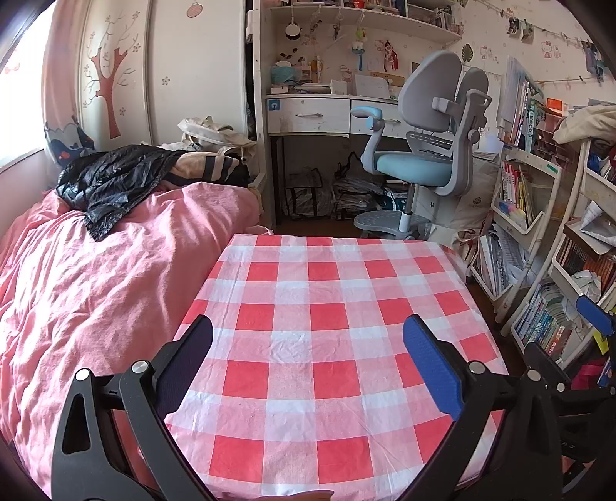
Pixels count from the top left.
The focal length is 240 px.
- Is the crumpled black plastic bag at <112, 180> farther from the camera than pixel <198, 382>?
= yep
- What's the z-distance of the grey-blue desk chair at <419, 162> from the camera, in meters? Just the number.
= 0.682
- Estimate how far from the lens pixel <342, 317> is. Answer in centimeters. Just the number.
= 34.5
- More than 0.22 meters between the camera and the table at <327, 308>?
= yep
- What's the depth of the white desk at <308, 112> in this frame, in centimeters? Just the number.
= 99.6
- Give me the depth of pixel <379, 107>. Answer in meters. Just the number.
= 0.970
